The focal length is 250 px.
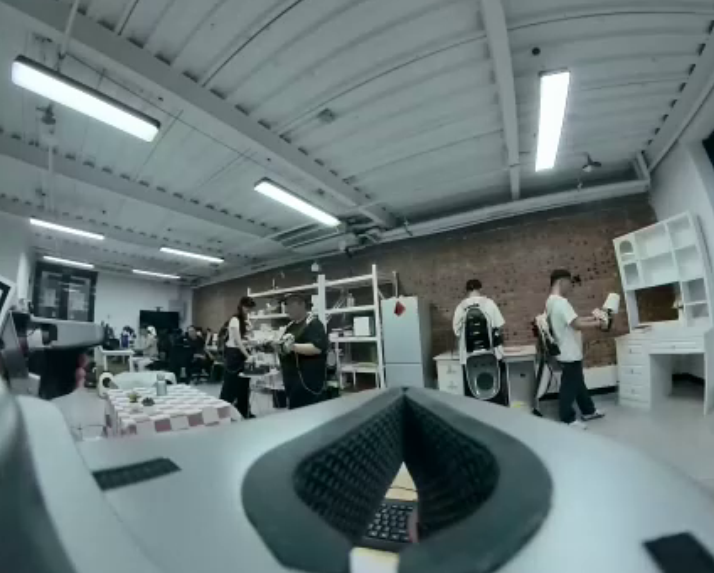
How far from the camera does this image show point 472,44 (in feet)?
3.63

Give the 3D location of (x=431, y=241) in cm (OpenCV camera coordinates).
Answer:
(111.0, -66.9, 363.6)

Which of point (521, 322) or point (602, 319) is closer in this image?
point (602, 319)

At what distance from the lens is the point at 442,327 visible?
135.34 inches

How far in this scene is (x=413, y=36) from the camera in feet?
3.69

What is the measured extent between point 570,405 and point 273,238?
4.65 metres

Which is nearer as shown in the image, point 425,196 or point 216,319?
point 425,196

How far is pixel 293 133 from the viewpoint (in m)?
2.09

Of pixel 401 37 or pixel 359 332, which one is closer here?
pixel 401 37

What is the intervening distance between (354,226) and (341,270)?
3.122ft

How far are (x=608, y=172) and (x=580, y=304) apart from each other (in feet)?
6.14

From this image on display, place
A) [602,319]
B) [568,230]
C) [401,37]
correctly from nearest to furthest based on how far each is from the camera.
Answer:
[401,37] < [602,319] < [568,230]

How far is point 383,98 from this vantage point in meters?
1.67

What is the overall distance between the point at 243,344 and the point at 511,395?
3.41m

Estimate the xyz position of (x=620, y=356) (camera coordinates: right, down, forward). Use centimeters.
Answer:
(274.7, 83.8, 179.8)

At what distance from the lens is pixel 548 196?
2.39 metres

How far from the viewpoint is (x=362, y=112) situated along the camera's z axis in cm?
182.2

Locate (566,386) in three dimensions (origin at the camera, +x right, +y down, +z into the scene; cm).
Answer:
(189.5, 99.6, 180.2)

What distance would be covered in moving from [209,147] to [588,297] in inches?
180.37

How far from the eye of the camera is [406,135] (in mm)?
2084

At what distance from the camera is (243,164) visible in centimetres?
250.5

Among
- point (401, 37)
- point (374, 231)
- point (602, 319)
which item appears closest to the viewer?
point (401, 37)

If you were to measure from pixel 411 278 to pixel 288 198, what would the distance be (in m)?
2.13
